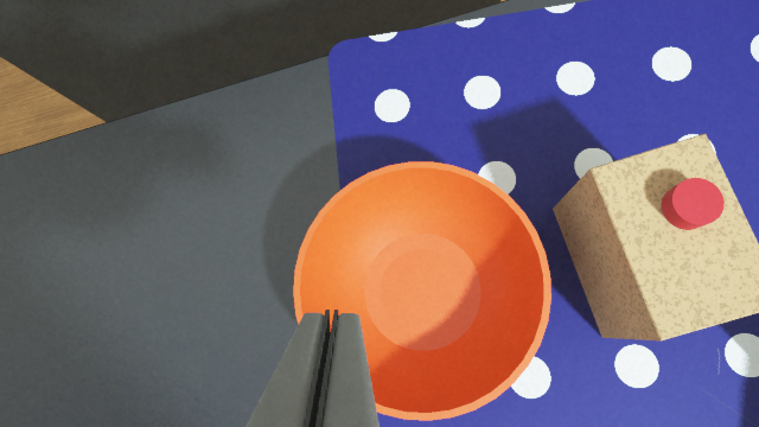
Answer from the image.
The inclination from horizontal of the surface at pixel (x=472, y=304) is 6°.
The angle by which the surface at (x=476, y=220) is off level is 56°.
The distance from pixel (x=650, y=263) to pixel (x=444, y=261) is 10.1 cm.
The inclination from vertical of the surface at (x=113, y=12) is 0°.
